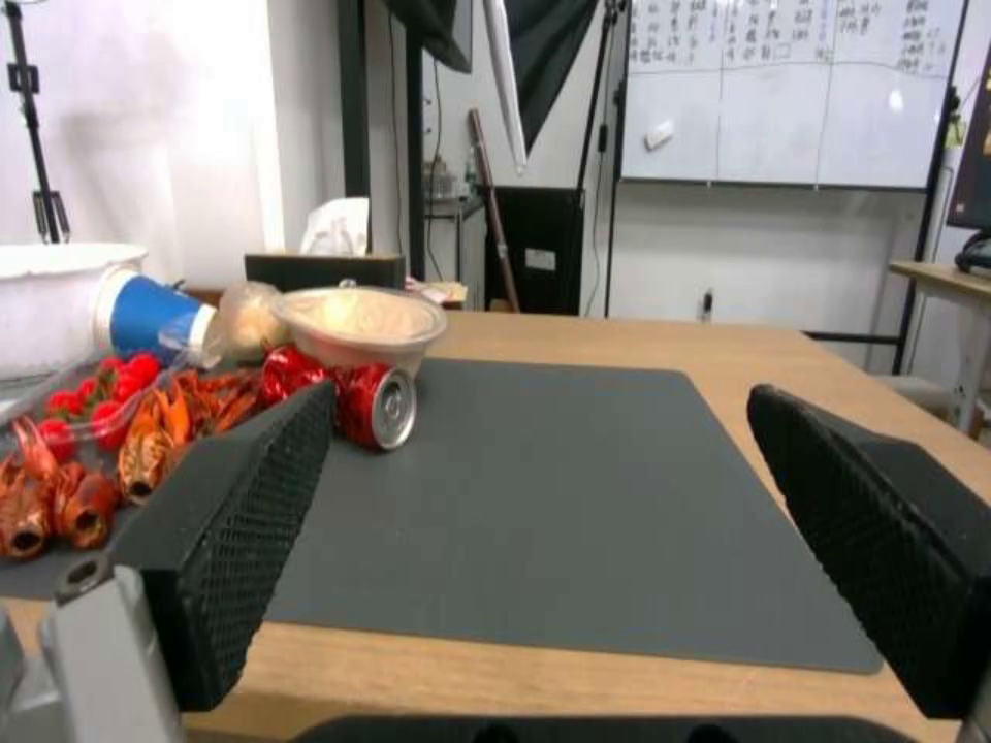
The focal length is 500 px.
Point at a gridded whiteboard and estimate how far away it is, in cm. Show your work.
Position in the image: (785, 93)
Edges: (627, 88), (944, 95)
Apparent span = √((944 − 627)² + (95 − 88)²) = 317 px
Real span ≈ 142.0 cm
Depth = focal length × real span / apparent span = 500 × 142.0 / 317 = 224.0 cm
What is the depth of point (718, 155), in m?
2.42
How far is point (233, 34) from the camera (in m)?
0.78
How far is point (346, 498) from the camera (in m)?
0.36
